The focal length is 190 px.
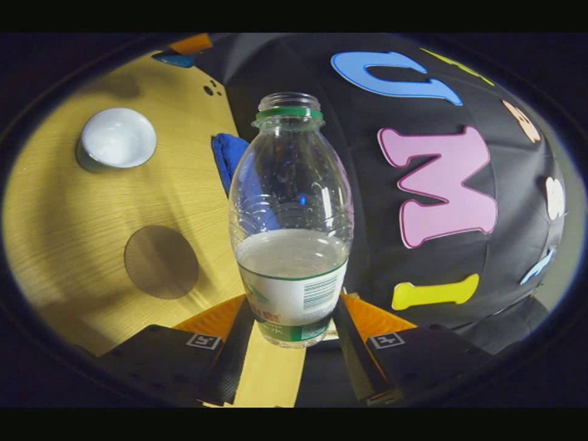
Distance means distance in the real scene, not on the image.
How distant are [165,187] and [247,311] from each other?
203 millimetres

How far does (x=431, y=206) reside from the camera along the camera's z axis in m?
0.390

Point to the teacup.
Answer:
[118,137]

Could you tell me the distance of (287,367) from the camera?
1.047 feet

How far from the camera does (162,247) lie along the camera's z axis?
172mm

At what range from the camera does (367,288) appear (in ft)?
1.719

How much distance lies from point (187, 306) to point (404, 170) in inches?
21.09

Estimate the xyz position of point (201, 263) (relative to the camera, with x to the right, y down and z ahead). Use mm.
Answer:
(-131, 65, 230)

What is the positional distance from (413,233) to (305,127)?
48.3 centimetres

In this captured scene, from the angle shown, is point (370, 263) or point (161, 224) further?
point (370, 263)

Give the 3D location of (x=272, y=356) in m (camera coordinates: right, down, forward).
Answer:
(-0.047, 0.328, 0.289)

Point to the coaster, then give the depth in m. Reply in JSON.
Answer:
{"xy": [161, 261], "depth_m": 0.164}

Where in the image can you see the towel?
(225, 157)

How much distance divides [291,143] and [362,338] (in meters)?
0.117

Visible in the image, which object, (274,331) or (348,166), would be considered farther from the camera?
(348,166)

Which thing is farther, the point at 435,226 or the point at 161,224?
the point at 435,226

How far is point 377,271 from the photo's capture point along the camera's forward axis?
497 mm

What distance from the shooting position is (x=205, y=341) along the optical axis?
0.201 feet

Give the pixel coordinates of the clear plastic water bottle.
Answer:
(292,226)

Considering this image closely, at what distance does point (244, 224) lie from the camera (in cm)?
8.6

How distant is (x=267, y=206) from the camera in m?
0.081
